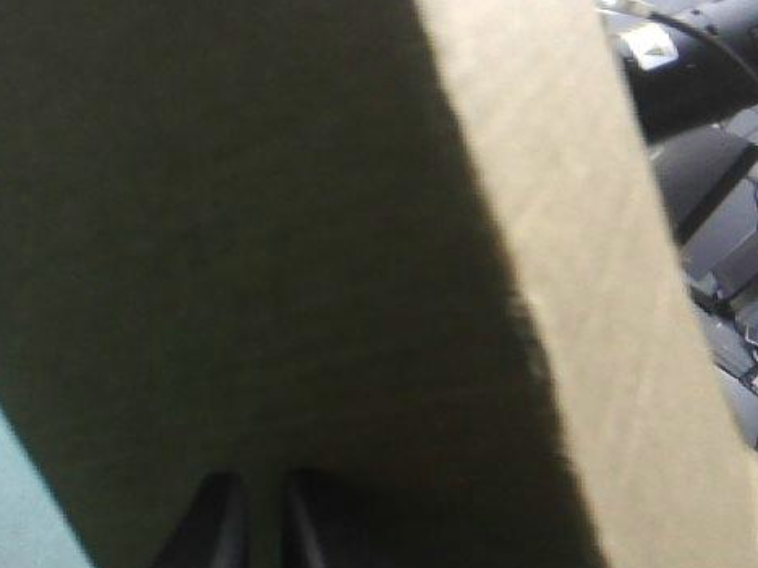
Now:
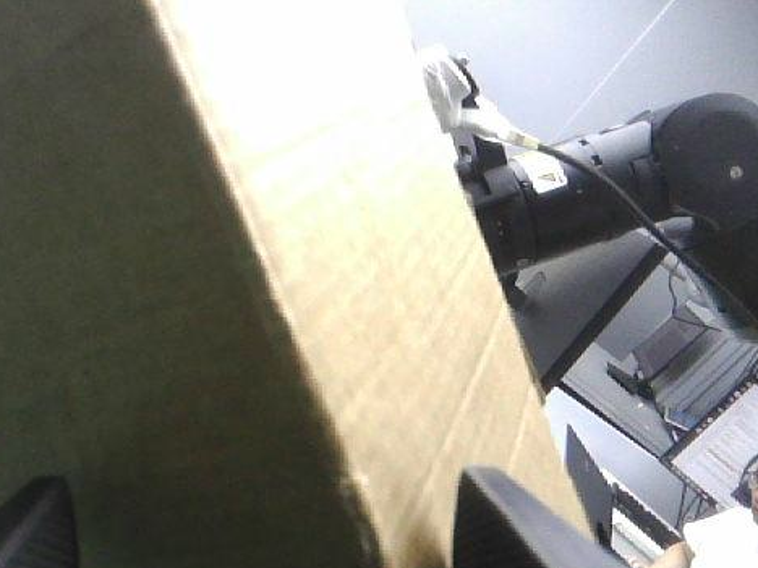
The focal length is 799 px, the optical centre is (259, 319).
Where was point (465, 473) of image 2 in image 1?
moved
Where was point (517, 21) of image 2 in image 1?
out of view
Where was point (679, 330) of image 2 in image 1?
out of view
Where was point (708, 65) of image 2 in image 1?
out of view
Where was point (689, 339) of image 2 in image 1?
out of view
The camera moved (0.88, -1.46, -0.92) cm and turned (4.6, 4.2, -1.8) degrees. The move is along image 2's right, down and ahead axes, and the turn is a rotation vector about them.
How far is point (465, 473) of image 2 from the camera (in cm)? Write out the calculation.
Match in image 1: it moved, so can't triangulate
Depth ≈ 11.4 cm
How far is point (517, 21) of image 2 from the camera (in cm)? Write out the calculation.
Match in image 1: out of view, so can't triangulate
Depth ≈ 266.8 cm
